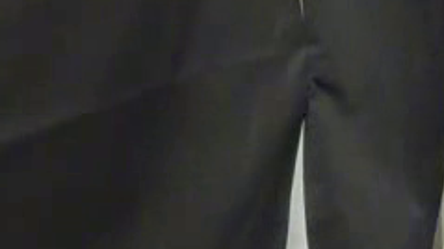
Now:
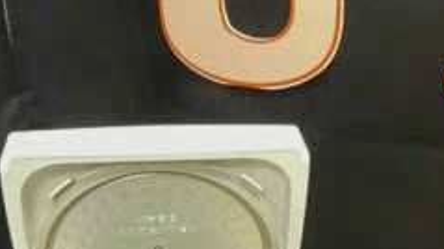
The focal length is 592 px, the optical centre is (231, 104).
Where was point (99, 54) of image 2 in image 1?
[395, 10]
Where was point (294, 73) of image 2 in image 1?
out of view
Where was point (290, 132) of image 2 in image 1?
out of view
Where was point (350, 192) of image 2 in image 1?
out of view
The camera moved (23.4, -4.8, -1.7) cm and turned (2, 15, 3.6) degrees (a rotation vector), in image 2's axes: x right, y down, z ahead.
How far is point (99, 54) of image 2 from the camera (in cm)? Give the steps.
In image 1: (395, 10)
Lens distortion: too large to triangulate
Depth by eye ≈ 96.1 cm
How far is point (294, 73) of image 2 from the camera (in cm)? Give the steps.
In image 1: out of view, so can't triangulate
Depth by eye ≈ 77.2 cm
